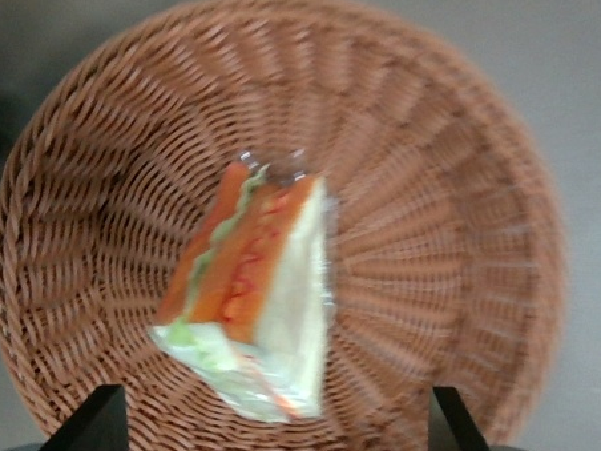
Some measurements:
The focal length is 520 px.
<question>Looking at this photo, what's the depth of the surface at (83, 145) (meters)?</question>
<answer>0.273 m</answer>
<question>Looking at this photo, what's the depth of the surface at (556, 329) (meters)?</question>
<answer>0.255 m</answer>
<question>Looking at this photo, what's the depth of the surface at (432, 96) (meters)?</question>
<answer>0.254 m</answer>
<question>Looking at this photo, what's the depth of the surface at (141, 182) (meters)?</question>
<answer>0.298 m</answer>
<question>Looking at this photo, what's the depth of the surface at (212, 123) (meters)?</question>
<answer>0.293 m</answer>
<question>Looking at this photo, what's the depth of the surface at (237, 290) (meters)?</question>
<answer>0.197 m</answer>
